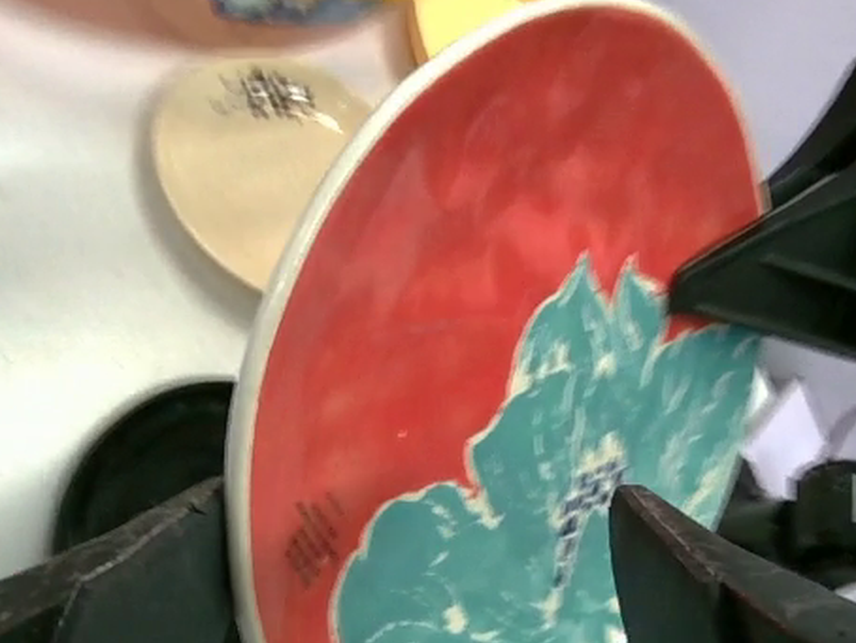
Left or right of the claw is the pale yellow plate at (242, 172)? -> Should be left.
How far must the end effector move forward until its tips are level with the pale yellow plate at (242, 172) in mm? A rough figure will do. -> 260 mm ahead.
